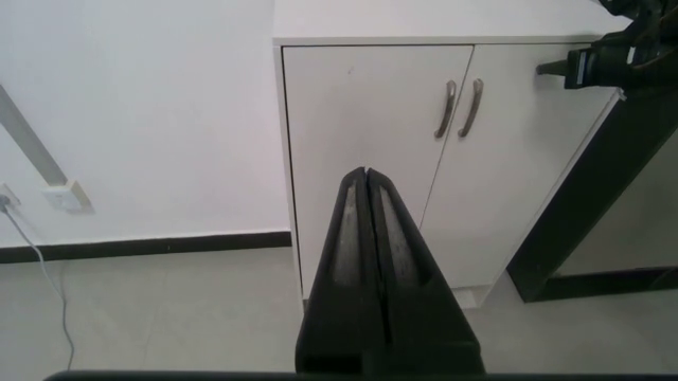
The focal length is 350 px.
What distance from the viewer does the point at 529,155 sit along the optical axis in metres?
0.645

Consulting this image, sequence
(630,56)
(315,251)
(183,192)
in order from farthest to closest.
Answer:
(183,192)
(315,251)
(630,56)

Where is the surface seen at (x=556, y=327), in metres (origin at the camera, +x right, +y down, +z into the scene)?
(0.698, 0.424, 1.105)

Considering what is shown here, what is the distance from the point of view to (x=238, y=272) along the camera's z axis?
114.2cm

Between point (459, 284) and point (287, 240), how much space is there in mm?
564

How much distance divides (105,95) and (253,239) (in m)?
0.595

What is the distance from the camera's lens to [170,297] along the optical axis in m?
1.075

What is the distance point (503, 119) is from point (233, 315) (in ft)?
2.962

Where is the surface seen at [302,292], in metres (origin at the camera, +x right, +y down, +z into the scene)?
(-0.091, 0.249, 0.887)

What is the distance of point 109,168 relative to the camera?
916 millimetres

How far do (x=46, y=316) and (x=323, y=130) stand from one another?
107.6 cm

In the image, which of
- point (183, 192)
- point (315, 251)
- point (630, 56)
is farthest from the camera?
point (183, 192)

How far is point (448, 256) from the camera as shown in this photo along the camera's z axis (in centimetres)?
86.5

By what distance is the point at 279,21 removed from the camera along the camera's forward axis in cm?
45.6

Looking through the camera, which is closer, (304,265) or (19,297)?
(304,265)

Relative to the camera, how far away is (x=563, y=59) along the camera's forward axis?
1.685ft

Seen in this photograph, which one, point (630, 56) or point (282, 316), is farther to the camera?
point (282, 316)

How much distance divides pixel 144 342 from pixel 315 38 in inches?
38.59

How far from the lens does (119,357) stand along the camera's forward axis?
0.961 m

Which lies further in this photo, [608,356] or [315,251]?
[608,356]

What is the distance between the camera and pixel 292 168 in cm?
57.8

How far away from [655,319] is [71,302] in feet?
6.138

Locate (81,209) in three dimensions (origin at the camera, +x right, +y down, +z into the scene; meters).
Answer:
(-0.744, 0.041, 1.003)
